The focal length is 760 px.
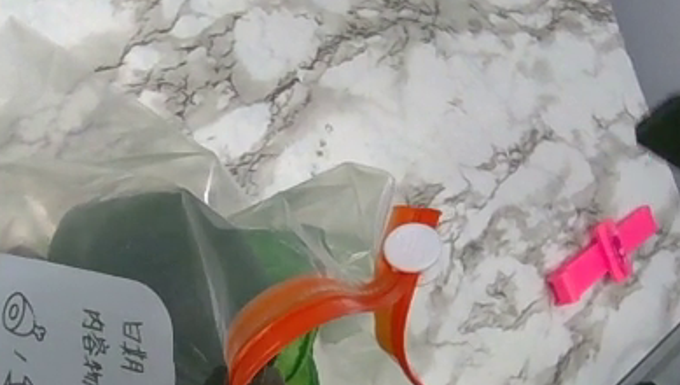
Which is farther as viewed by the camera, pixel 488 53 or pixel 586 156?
pixel 586 156

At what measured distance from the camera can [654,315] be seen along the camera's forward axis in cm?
66.9

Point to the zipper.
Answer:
(313, 307)

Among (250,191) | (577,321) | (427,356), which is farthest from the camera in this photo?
(577,321)

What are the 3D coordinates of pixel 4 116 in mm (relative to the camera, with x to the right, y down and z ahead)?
(-161, -37, 359)

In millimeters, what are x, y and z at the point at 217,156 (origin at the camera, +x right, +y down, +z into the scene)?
(-69, -19, 424)

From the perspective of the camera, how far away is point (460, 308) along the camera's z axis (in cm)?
52.2

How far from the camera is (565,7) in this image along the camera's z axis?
2.236 feet

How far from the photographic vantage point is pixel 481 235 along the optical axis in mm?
552

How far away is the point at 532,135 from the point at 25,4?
1.278ft

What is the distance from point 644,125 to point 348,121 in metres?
0.35

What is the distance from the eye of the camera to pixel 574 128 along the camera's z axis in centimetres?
65.1

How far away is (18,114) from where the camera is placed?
0.36 meters

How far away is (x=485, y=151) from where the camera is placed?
57.4 cm

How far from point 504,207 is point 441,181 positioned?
0.07 meters

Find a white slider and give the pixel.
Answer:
(413, 245)

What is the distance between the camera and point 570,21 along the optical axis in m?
0.68

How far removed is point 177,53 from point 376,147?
0.15m

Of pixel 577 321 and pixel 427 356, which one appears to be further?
pixel 577 321
